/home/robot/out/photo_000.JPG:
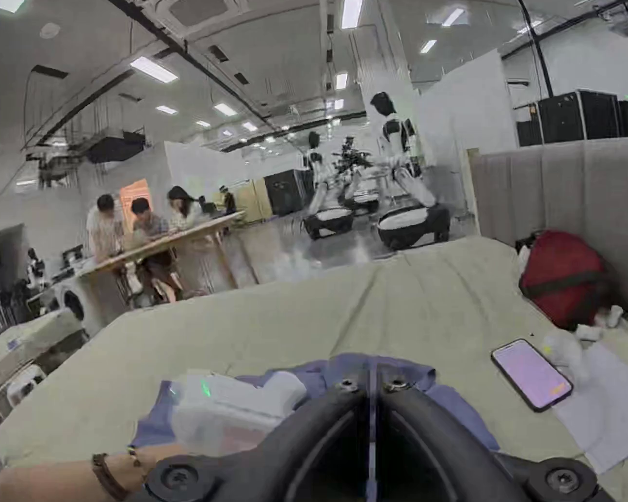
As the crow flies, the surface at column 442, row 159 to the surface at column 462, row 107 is ninety centimetres.
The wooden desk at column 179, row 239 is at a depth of two hundred three centimetres.
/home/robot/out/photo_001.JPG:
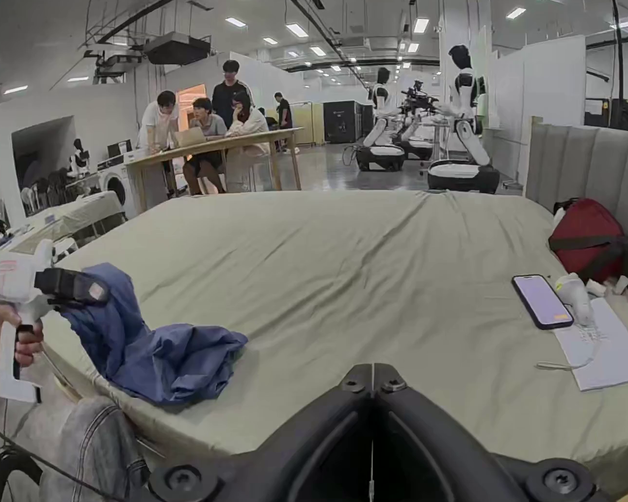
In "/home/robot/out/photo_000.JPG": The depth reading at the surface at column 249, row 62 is six hundred seventy-three centimetres.
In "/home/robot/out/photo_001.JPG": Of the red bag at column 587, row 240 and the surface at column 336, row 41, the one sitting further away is the surface at column 336, row 41.
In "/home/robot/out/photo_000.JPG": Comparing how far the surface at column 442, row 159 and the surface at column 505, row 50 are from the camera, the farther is the surface at column 505, row 50.
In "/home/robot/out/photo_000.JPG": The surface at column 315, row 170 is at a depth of three hundred eighty-eight centimetres.
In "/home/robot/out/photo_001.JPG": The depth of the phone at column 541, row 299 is thirty-nine centimetres.
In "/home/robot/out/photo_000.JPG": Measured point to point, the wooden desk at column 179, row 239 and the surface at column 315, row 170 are two hundred thirty-eight centimetres apart.
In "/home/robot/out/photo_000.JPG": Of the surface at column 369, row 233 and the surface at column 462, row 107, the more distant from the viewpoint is the surface at column 369, row 233.
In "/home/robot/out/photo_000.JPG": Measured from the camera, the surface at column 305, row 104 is seven hundred seventy-eight centimetres away.
